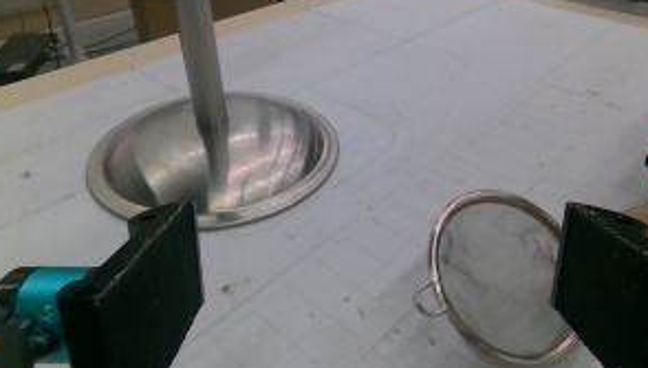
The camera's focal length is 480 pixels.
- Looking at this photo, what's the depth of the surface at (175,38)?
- 0.490 m
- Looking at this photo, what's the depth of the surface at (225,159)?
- 0.278 m
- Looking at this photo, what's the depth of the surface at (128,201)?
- 0.248 m
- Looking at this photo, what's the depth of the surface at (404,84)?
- 0.371 m
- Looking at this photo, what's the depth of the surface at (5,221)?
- 0.242 m
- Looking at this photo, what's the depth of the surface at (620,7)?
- 2.661 m
